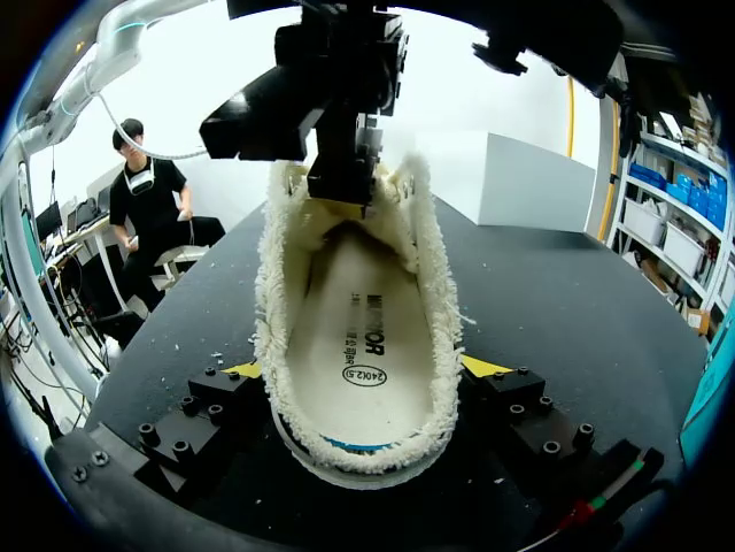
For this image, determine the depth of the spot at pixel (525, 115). 1082 millimeters
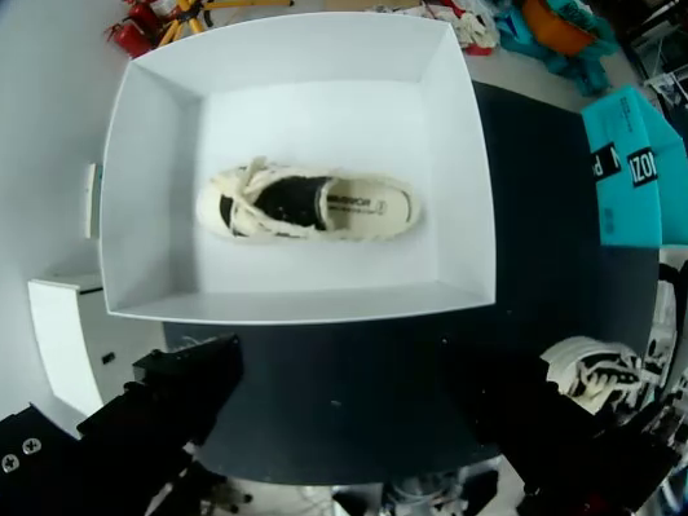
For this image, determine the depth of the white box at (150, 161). 274 millimeters
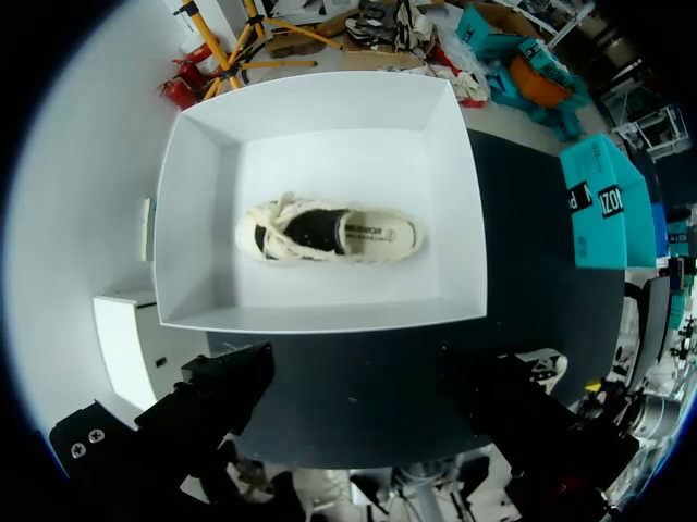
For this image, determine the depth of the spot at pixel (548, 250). 349 millimeters
